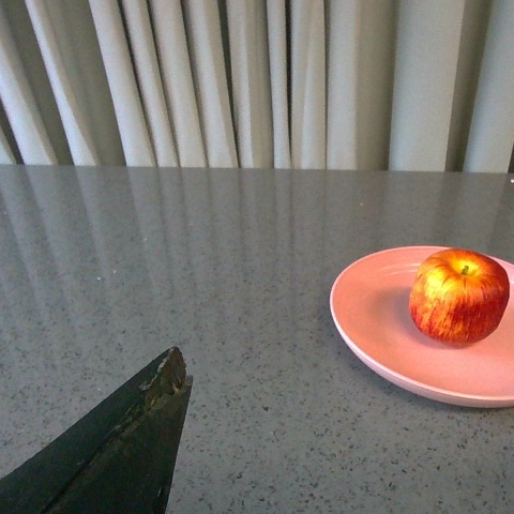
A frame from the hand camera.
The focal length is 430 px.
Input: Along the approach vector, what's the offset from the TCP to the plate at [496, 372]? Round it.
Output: around 15 cm
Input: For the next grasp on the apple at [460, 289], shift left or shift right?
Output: right
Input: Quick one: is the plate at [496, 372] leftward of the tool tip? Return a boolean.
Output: false
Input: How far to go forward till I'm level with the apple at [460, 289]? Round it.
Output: around 17 cm
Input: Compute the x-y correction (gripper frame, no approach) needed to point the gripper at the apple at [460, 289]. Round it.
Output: right: 9 cm, down: 9 cm
